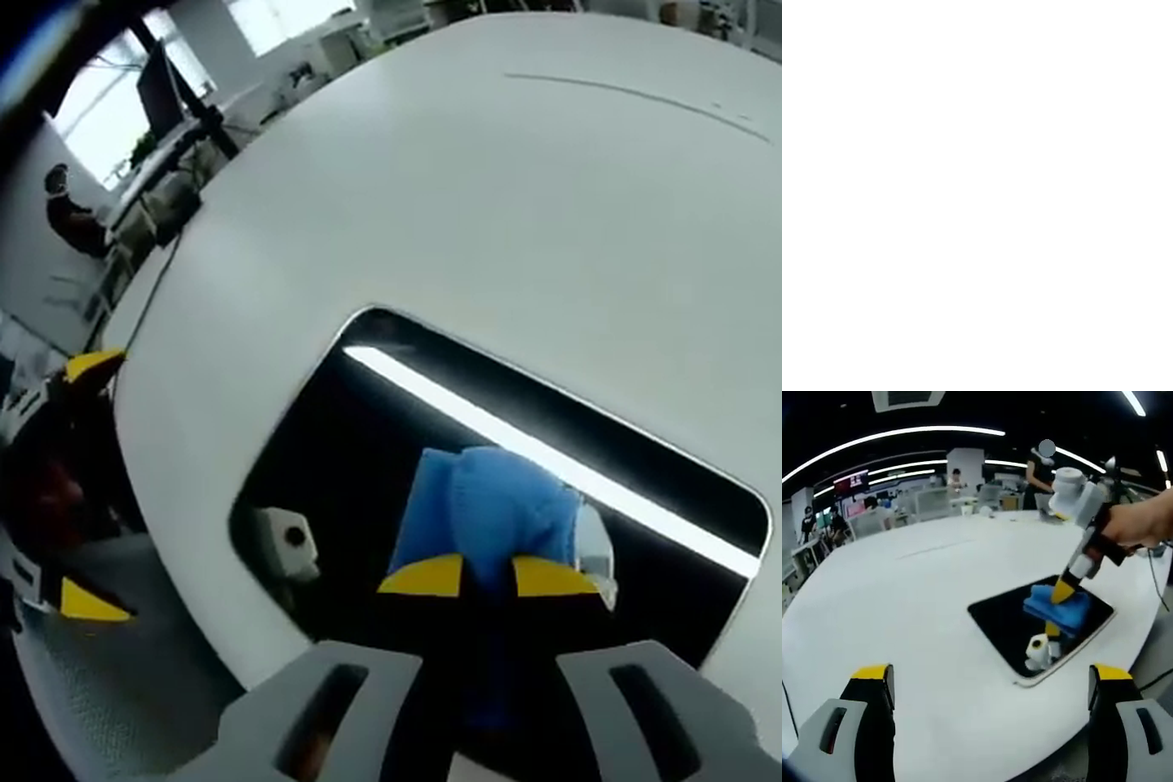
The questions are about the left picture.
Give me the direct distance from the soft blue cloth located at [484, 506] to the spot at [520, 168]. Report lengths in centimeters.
22.4 cm
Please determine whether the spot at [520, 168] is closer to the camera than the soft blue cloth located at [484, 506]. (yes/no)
no
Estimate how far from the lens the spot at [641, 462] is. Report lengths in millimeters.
110 mm
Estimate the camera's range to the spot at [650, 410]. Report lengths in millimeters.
119 mm
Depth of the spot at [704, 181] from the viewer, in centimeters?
14.1 cm
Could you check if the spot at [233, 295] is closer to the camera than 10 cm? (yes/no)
no
